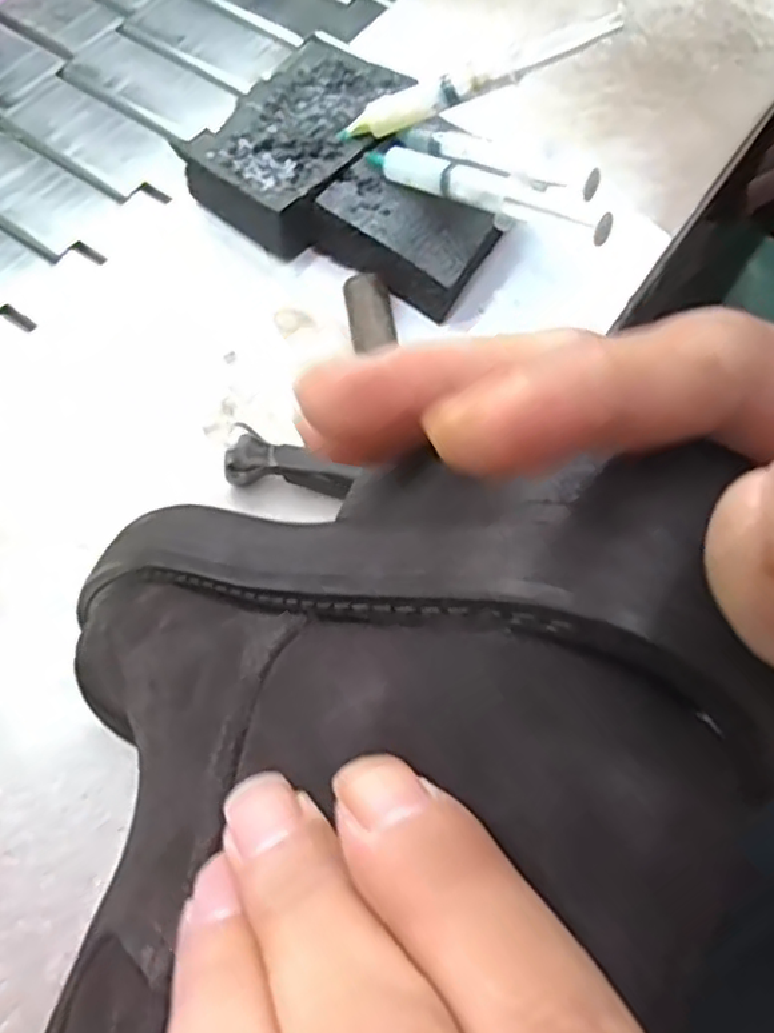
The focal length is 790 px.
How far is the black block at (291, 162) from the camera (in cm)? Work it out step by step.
Edge pixels: (340, 48), (230, 225)
True span ≈ 11.9 cm
Apparent span = √((340 − 230)² + (225 − 48)²) = 208 px
Depth = focal length × true span / apparent span = 790 × 11.9 / 208 = 45.2 cm
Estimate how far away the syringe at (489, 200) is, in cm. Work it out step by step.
Edge pixels: (366, 154), (612, 229)
True span ≈ 12.8 cm
Apparent span = √((612 − 366)² + (229 − 154)²) = 257 px
Depth = focal length × true span / apparent span = 790 × 12.8 / 257 = 39.3 cm
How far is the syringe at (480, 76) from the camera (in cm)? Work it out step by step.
Edge pixels: (338, 135), (622, 18)
True span ≈ 15.8 cm
Apparent span = √((622 − 338)² + (135 − 18)²) = 307 px
Depth = focal length × true span / apparent span = 790 × 15.8 / 307 = 40.7 cm
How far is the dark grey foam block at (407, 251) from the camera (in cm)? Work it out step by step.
Edge pixels: (327, 185), (474, 275)
True span ≈ 9.3 cm
Apparent span = √((474 − 327)² + (275 − 185)²) = 172 px
Depth = focal length × true span / apparent span = 790 × 9.3 / 172 = 42.7 cm
